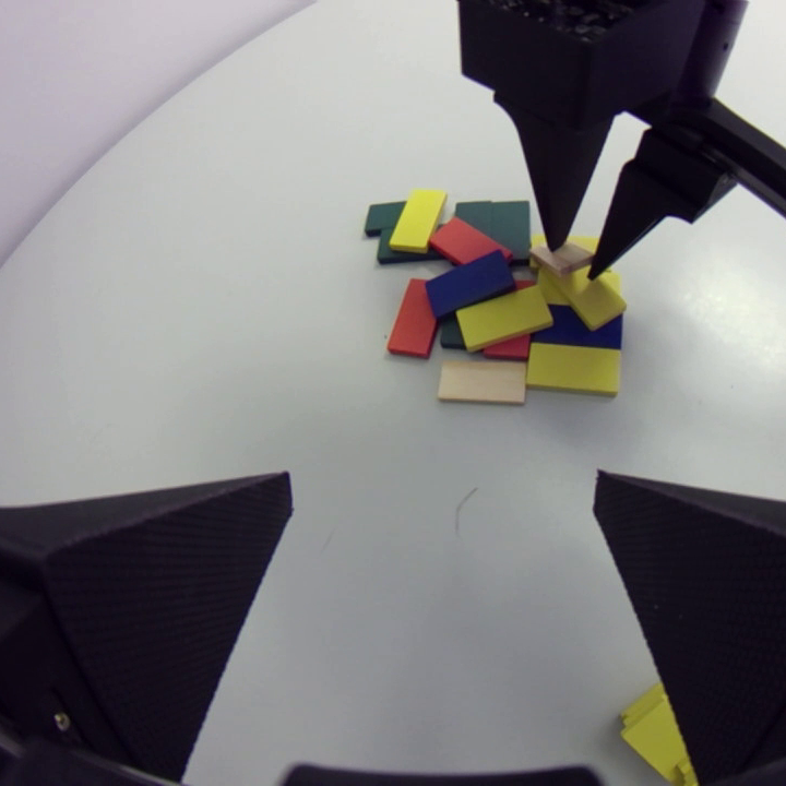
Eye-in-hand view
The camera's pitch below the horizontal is 62°.
